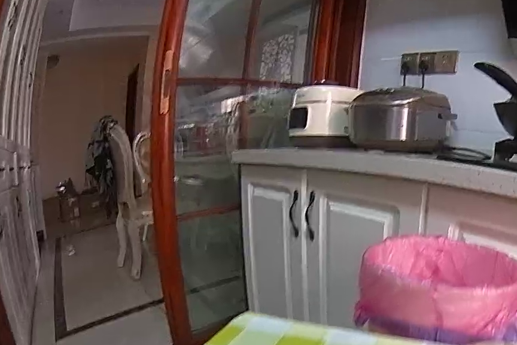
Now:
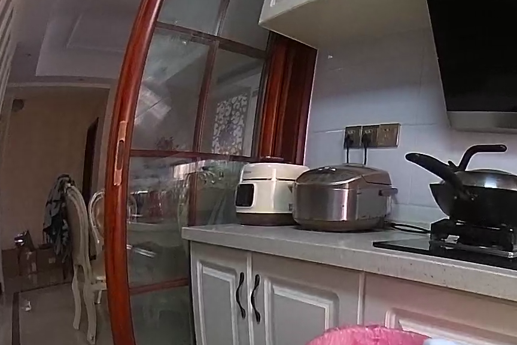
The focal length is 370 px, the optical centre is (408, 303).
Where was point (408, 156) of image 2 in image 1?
[476, 65]
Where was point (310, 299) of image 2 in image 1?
[369, 213]
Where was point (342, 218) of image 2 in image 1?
[401, 138]
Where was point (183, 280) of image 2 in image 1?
[233, 205]
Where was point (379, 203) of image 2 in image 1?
[438, 126]
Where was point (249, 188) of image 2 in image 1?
[303, 111]
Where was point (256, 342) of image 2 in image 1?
[309, 261]
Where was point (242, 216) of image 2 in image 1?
[295, 139]
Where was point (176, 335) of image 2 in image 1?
[224, 262]
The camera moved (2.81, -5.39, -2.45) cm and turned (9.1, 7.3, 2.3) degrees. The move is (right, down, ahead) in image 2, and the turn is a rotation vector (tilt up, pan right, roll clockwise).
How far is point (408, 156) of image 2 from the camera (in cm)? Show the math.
Match in image 1: (476, 65)
Lens distortion: too large to triangulate
Depth by eye ≈ 59.5 cm
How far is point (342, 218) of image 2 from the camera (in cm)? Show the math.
Match in image 1: (401, 138)
Lens distortion: too large to triangulate
Depth by eye ≈ 105.5 cm
